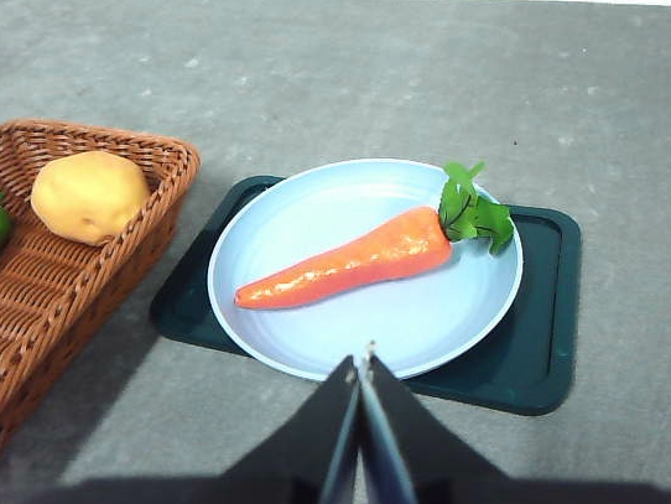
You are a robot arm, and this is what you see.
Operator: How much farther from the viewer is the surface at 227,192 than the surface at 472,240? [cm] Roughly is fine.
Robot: 9 cm
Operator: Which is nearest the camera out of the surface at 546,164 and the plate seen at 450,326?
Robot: the plate seen at 450,326
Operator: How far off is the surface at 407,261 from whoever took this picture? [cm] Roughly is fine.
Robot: 35 cm
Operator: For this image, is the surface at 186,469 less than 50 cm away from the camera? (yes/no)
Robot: yes
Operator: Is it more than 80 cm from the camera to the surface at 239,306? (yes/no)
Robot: no
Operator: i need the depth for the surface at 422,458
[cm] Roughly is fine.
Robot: 8 cm
